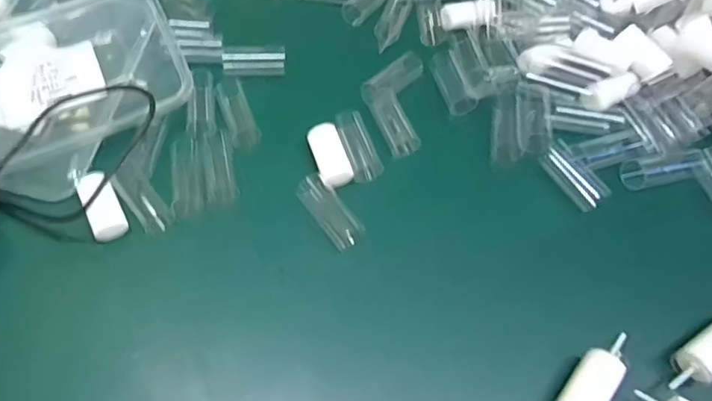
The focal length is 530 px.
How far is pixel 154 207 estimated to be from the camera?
32.0 centimetres

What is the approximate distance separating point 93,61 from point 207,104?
87mm

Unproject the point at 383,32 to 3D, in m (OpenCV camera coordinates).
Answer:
(0.019, -0.137, 0.439)

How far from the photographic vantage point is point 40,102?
33.4cm

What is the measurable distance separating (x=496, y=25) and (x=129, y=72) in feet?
0.947

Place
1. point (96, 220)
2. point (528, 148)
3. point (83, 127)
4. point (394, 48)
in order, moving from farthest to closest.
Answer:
1. point (394, 48)
2. point (528, 148)
3. point (83, 127)
4. point (96, 220)

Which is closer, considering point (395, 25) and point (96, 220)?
point (96, 220)

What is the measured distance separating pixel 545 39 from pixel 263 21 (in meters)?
0.224

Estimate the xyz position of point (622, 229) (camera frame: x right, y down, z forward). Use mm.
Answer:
(172, 19, 379)

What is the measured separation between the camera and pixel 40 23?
37.7cm

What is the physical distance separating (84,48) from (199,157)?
0.400 ft

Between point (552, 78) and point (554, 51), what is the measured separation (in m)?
0.020

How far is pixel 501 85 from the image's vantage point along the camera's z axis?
0.424 m

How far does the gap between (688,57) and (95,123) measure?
42.9cm

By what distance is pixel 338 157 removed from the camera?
1.186 ft

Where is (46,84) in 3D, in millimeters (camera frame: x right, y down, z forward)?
(-217, -81, 341)

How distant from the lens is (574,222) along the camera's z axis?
37.8 cm

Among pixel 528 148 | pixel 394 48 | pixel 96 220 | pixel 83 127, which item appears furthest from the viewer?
pixel 394 48

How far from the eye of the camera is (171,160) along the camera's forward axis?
0.342m

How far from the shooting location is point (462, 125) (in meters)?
0.407

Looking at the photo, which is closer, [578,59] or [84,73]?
[84,73]

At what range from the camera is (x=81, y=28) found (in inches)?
14.73

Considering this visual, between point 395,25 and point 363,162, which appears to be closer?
point 363,162
